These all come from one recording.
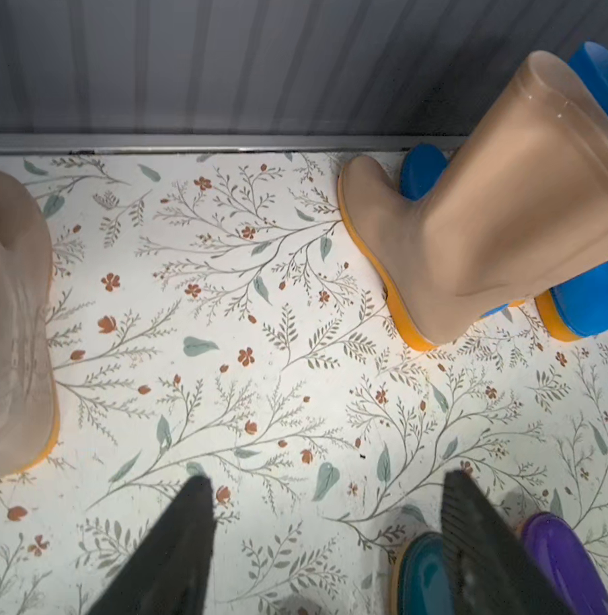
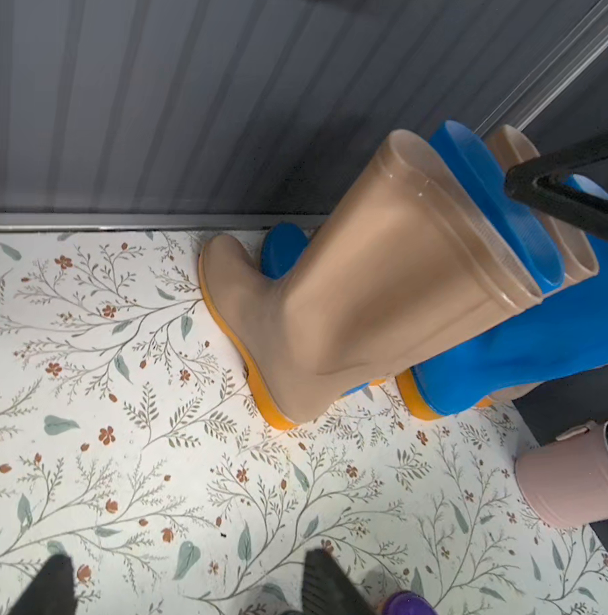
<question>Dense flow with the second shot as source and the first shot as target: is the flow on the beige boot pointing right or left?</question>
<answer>Right.</answer>
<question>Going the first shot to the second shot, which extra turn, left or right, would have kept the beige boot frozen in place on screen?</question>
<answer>Left.</answer>
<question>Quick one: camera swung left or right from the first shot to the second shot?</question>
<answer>Right.</answer>
